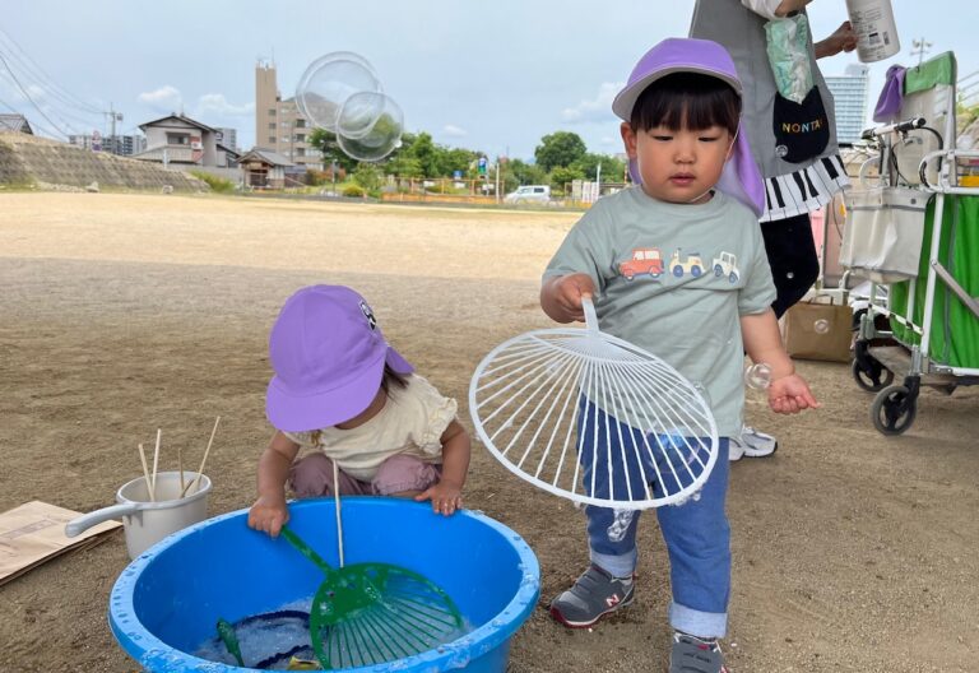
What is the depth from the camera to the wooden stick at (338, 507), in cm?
158.3
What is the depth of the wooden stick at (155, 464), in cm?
185.5
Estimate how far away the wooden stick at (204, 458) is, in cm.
190.0
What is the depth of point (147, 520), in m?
1.73
